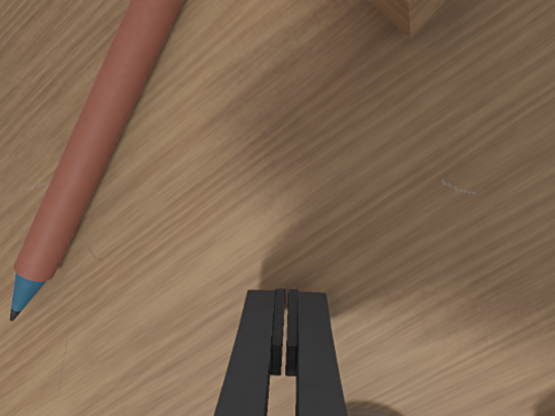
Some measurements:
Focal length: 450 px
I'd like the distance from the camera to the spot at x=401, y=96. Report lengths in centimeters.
9.8
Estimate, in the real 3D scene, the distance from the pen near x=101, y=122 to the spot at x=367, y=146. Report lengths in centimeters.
6.3
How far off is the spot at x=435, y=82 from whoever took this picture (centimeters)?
9.5
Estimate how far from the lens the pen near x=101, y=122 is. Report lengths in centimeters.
11.0
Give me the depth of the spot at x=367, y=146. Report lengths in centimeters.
10.1
